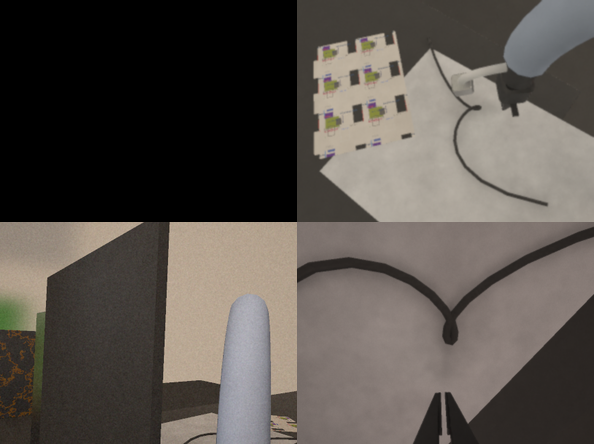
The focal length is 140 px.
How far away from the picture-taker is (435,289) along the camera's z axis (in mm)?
111

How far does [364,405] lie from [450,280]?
5.36 inches

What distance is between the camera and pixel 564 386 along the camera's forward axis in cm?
14.7

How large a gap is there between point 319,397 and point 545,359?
0.21 meters

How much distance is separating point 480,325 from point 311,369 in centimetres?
14.8

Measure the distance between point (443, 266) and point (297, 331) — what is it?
0.12 m

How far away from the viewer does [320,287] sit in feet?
0.34

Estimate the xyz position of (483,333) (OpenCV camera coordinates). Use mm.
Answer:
(33, 0, 124)

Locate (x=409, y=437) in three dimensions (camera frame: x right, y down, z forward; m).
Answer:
(-0.036, 0.107, 0.145)

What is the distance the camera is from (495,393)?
0.14m

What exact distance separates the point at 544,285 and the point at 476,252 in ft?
0.20

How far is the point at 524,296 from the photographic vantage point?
0.12 m

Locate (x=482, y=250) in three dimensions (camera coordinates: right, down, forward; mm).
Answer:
(27, -62, 107)

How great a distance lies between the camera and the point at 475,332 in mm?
123

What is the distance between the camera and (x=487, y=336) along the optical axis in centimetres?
12.5

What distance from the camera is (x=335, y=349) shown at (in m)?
0.12

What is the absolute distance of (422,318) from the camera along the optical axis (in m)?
0.12
